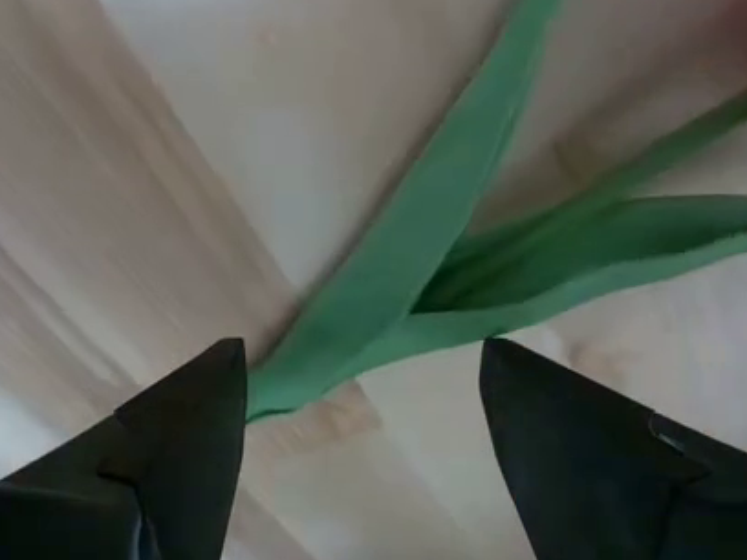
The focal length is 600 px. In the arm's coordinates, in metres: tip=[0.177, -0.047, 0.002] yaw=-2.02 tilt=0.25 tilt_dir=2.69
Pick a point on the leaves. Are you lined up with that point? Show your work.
Leaves: pixel (367, 359)
Going straight down, the gripper lands at: (361, 335)
Offset right in the picture ≈ 0.001 m
Offset up in the picture ≈ -0.007 m
Picture right, in the arm's axes = (cos(yaw), sin(yaw)) = (cos(-2.02), sin(-2.02)) = (-0.434, -0.901)
Picture up, in the arm's axes = (-sin(yaw), cos(yaw)) = (0.901, -0.434)
Move = offset right × picture right + offset up × picture up = 0.001 × (-0.434, -0.901) + (-0.007) × (0.901, -0.434) = (-0.007, 0.002) m
Target = tip + move = (0.177, -0.047) + (-0.007, 0.002) = (0.170, -0.045) m
Length of the move = √((-0.007)² + 0.002²) = 0.007 m
Lined up (within 0.02 m)? 0.007 < 0.02, so yes
